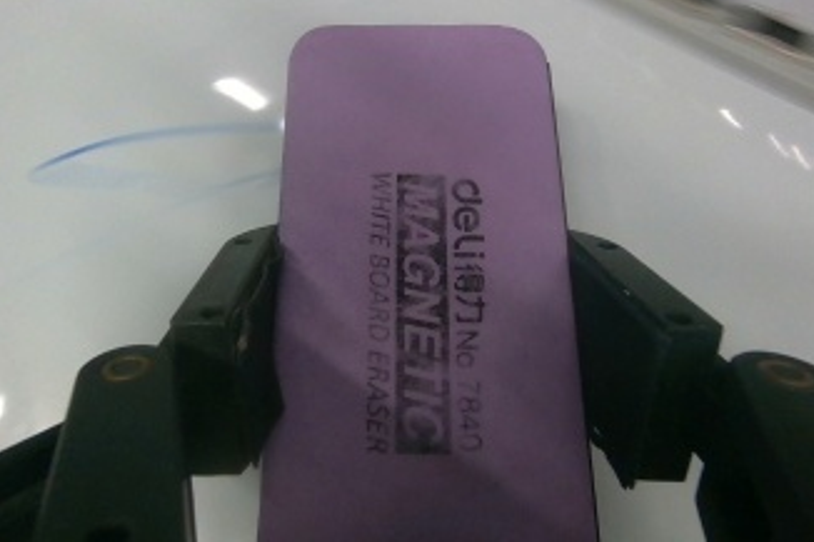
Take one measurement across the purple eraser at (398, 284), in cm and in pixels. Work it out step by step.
Physical size ~ 4.5 cm
Edges: (280, 284), (568, 284)
Size in the image = 568 - 280 = 288 px
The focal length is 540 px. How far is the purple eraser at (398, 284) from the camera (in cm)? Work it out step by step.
Depth = focal length * physical size / size in the image = 540 * 4.5 / 288 = 8.4 cm
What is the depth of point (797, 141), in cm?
13.2
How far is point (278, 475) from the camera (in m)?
0.078
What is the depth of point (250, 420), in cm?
7.3
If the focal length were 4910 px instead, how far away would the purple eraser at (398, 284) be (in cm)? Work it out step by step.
Depth = focal length * physical size / size in the image = 4910 * 4.5 / 288 = 76.7 cm
